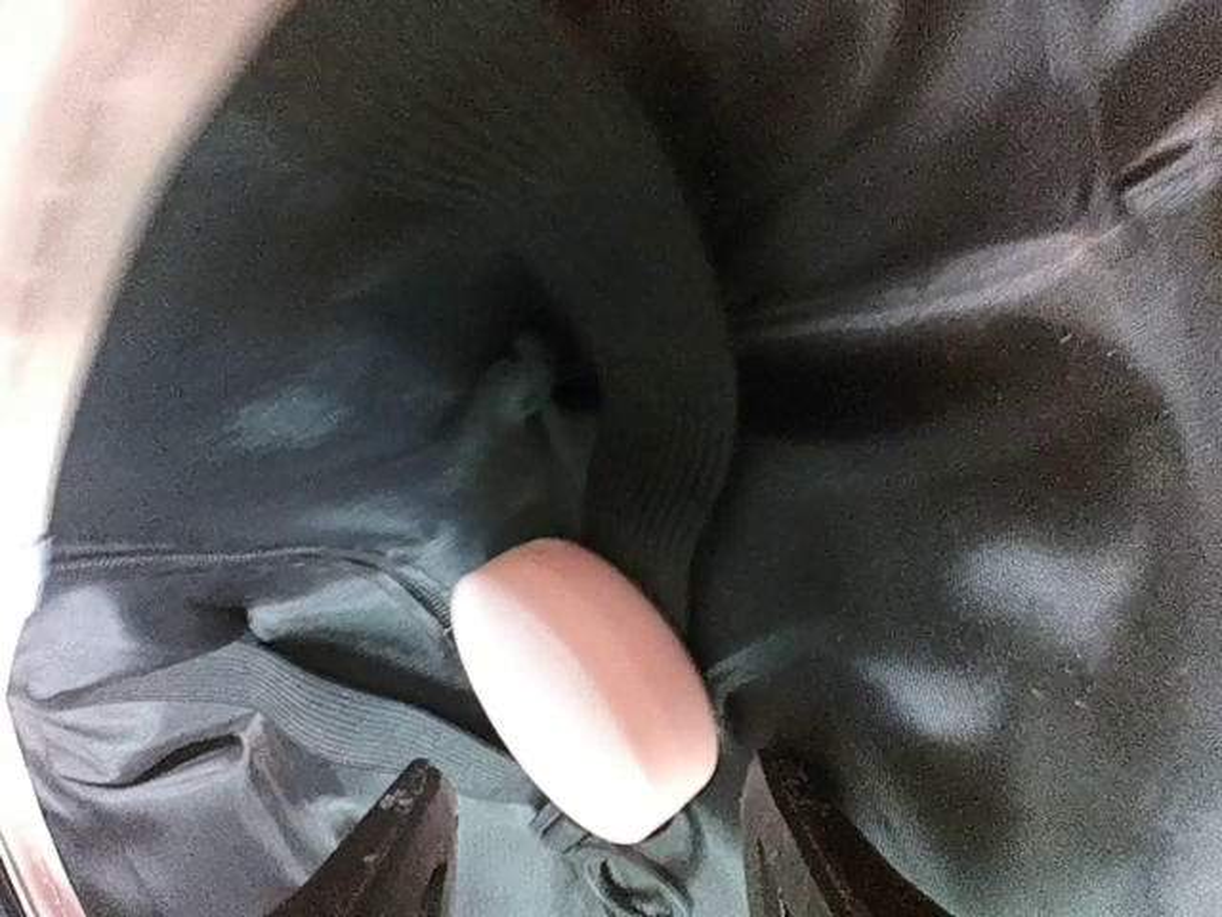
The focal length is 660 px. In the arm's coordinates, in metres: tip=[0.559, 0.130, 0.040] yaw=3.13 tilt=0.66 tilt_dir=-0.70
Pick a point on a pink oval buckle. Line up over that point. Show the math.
Pink oval buckle: at (583, 688)
Going straight down, the gripper lands at: (603, 786)
Error right in the image ≈ -0.001 m
Error up in the image ≈ 0.018 m
Image right, in the arm's axes = (cos(yaw), sin(yaw)) = (cos(3.13), sin(3.13)) = (-1.000, 0.012)
Image up, in the arm's axes = (-sin(yaw), cos(yaw)) = (-0.012, -1.000)
Move = error right × image right + error up × image up = -0.001 × (-1.000, 0.012) + 0.018 × (-0.012, -1.000) = (0.001, -0.018) m
Goal = tip + move = (0.559, 0.130) + (0.001, -0.018) = (0.560, 0.112) m
Length of the move = √(0.001² + (-0.018)²) = 0.018 m
Lined up before moving (within 0.02 m)? 0.018 < 0.02, so yes
